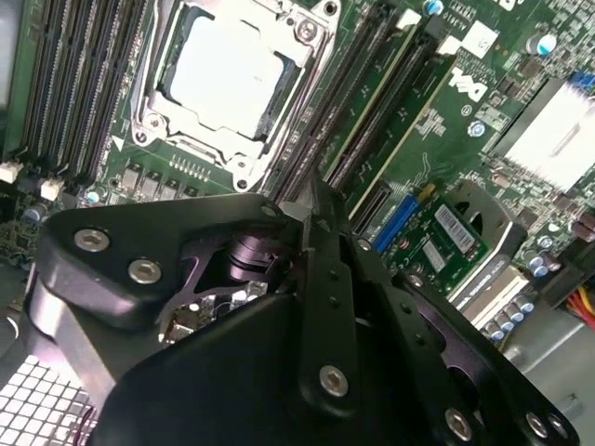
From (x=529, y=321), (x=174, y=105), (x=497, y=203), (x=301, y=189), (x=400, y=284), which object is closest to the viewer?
(x=400, y=284)

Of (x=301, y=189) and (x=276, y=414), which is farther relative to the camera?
(x=301, y=189)

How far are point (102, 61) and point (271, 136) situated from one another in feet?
0.276

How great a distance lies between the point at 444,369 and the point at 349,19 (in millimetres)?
147

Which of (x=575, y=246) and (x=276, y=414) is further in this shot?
(x=575, y=246)

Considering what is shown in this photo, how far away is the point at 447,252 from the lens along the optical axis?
158 mm

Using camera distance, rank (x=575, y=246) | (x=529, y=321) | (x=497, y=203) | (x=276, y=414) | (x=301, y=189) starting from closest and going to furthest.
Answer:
(x=276, y=414), (x=497, y=203), (x=301, y=189), (x=575, y=246), (x=529, y=321)

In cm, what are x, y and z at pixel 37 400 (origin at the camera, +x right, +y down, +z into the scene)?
(-12.5, 8.7, 17.6)

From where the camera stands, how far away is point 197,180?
7.81 inches

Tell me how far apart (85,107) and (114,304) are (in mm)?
149

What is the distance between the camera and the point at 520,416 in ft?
0.269

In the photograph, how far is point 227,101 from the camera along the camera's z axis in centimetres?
17.2

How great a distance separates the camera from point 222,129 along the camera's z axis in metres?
0.179

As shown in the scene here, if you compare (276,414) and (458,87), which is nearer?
(276,414)

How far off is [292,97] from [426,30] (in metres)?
0.063

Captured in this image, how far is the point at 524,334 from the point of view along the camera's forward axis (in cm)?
24.2

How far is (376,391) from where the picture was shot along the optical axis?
7.5 centimetres

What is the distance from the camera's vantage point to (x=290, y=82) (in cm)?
17.0

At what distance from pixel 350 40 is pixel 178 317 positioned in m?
0.186

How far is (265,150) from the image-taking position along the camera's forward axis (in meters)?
0.188

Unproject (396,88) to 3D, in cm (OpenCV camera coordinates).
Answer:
(4.7, -6.2, 17.2)

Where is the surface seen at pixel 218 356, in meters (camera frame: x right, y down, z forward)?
(-0.014, 0.025, 0.067)

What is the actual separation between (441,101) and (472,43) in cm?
2.8
